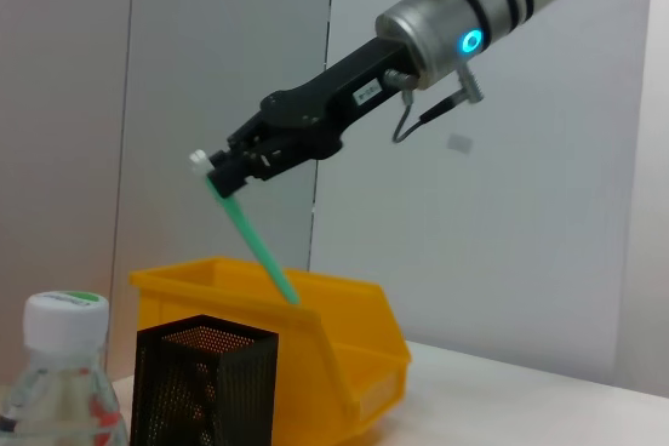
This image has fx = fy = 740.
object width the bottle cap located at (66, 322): 3.2 cm
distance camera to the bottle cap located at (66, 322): 28.3 cm
